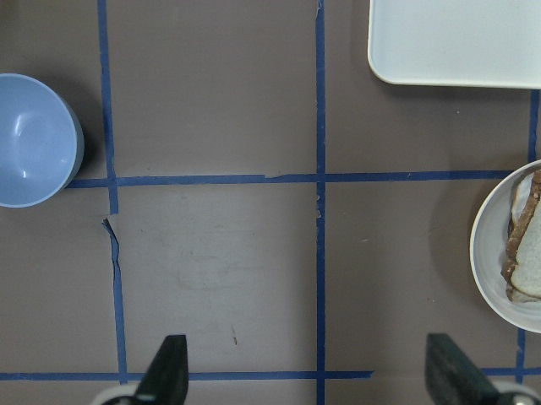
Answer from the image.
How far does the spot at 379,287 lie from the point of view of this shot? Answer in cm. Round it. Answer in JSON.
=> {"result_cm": 46}
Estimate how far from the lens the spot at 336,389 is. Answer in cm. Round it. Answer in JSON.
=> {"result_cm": 48}
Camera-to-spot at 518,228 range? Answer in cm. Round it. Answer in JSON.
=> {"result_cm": 41}
